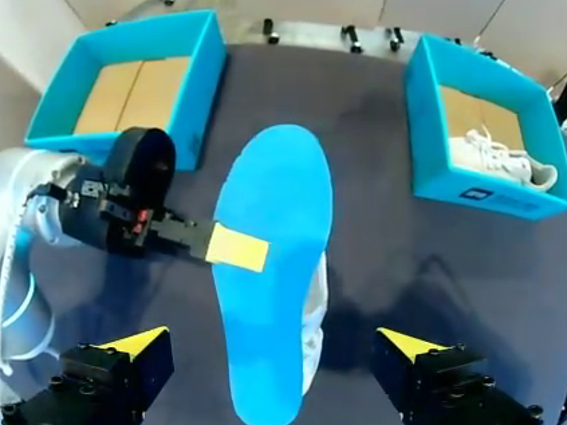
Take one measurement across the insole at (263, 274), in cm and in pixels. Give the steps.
Physical span ≈ 7.0 cm
Edge pixels: (213, 266), (308, 282)
Apparent span = √((308 - 213)² + (282 - 266)²) = 96 px
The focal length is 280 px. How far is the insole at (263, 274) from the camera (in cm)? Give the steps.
Distance = focal length × physical span / apparent span = 280 × 7.0 / 96 = 20.4 cm
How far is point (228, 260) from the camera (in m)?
0.188
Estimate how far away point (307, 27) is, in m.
1.486
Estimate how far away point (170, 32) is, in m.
0.465
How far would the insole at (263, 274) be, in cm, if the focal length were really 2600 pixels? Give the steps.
Distance = focal length × physical span / apparent span = 2600 × 7.0 / 96 = 189.6 cm
